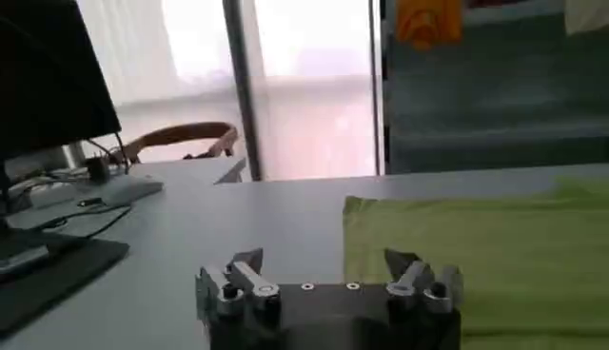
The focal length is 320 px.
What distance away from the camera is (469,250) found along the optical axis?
0.314 m

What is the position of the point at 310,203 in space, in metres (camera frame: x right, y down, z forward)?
(0.008, 0.036, 0.470)

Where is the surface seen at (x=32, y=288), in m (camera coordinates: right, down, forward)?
(-0.278, 0.112, 0.318)

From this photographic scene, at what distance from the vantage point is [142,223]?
46.9 cm

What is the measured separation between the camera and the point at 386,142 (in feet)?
3.127

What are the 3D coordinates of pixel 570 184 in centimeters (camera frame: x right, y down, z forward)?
(35.8, 0.8, 42.0)

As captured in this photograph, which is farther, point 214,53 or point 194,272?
point 214,53

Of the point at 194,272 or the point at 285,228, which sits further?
the point at 285,228

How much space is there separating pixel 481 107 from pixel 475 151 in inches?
7.27

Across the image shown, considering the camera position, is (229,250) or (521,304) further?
(229,250)

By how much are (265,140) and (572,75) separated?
4.569ft

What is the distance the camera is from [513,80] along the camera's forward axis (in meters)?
1.259

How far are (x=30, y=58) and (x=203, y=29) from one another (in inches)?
43.76

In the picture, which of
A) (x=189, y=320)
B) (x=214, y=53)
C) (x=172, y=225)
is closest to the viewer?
(x=189, y=320)

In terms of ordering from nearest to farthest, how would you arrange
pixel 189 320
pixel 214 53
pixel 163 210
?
1. pixel 189 320
2. pixel 163 210
3. pixel 214 53

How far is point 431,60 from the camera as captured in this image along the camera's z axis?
50.51 inches

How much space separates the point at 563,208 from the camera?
370 millimetres

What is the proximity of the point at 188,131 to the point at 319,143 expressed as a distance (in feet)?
2.380

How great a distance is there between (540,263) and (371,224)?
168 mm

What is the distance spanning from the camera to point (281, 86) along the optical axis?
5.405 ft

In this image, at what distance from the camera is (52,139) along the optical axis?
2.319ft

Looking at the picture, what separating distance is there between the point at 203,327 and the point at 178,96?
69.56 inches

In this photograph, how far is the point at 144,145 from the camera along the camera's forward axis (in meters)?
1.639
